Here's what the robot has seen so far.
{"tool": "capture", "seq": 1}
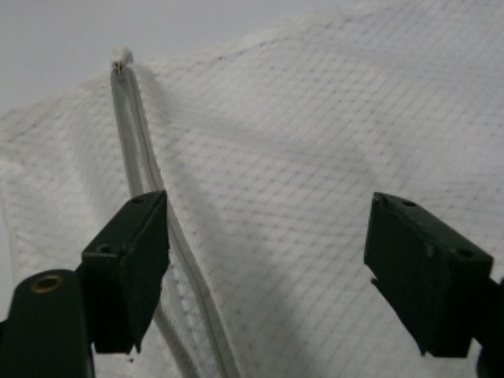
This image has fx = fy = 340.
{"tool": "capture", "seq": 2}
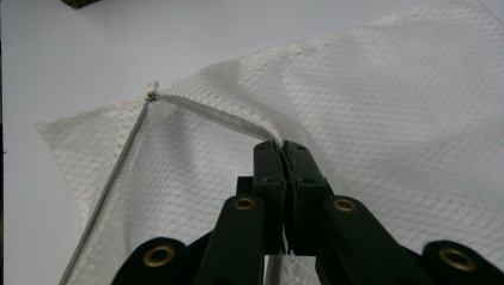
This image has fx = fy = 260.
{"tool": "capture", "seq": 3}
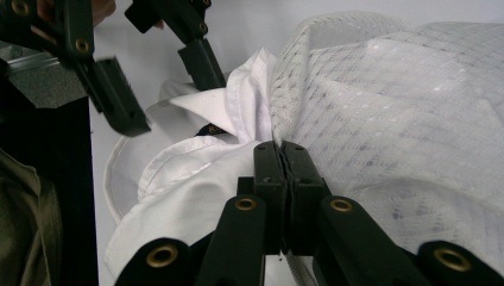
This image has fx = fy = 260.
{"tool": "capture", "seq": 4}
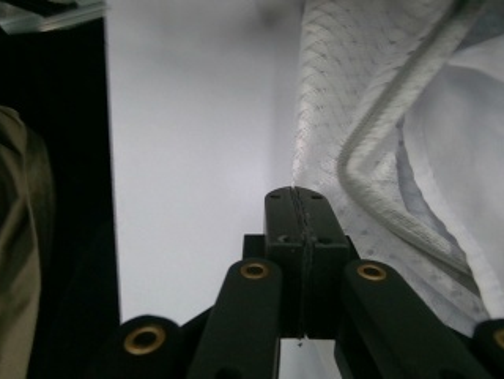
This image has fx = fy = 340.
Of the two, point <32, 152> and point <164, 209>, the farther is point <32, 152>.
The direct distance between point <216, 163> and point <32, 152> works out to 217 millimetres.
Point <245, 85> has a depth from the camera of 141 millimetres.
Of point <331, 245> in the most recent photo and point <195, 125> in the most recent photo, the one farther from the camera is point <195, 125> in the most recent photo.
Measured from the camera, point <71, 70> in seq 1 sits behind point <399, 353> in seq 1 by 58 millimetres.
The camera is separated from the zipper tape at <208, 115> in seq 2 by 183 millimetres.
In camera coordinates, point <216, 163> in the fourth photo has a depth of 135 millimetres.
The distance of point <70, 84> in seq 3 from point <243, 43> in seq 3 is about 1164 millimetres.
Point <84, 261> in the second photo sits 171 millimetres from the camera.
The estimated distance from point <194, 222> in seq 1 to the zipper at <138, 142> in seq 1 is 55 millimetres.
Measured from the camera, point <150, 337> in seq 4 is 58 millimetres away.
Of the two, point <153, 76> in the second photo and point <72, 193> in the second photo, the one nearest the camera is point <72, 193> in the second photo.
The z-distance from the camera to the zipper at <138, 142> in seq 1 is 177 millimetres.
